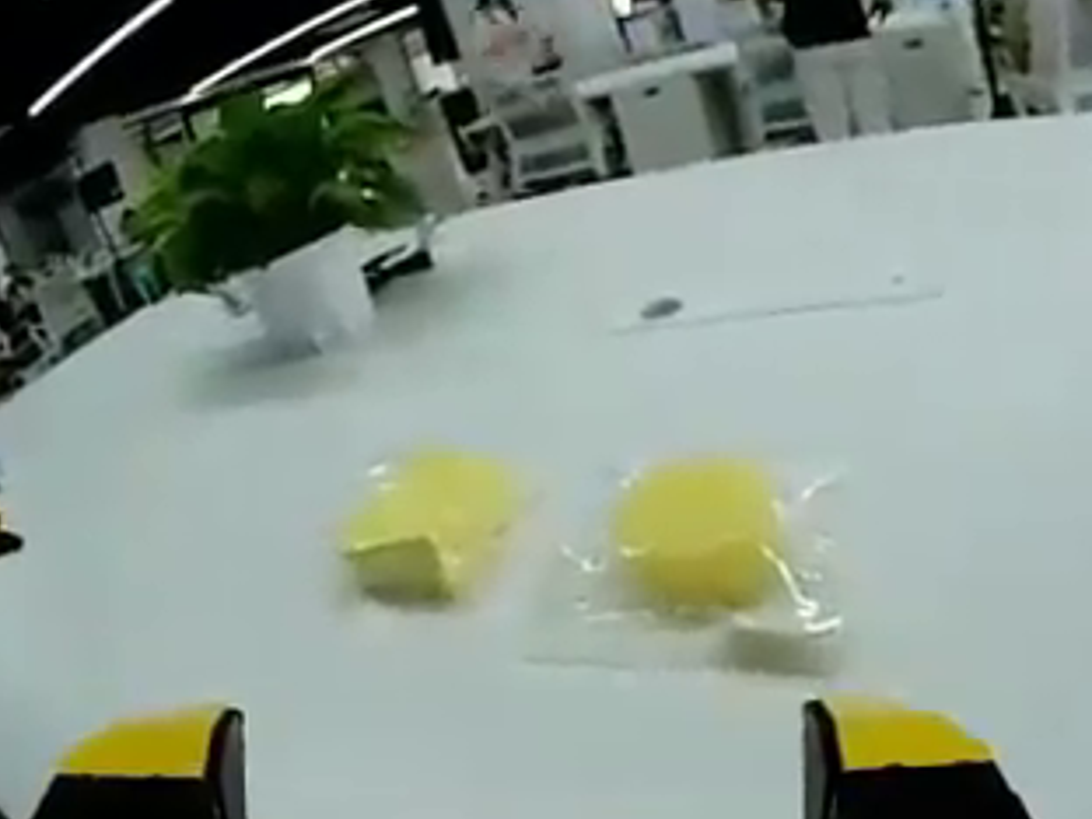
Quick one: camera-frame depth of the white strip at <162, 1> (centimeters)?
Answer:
461.4 centimeters.
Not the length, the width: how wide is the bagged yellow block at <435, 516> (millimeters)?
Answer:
Something like 95 millimeters.
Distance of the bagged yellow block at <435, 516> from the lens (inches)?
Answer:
The bagged yellow block at <435, 516> sits about 15.8 inches away.
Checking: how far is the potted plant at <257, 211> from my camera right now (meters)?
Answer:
I'd say 0.769 meters.
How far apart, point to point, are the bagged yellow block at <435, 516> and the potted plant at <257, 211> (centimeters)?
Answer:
My estimate is 51.9 centimeters.
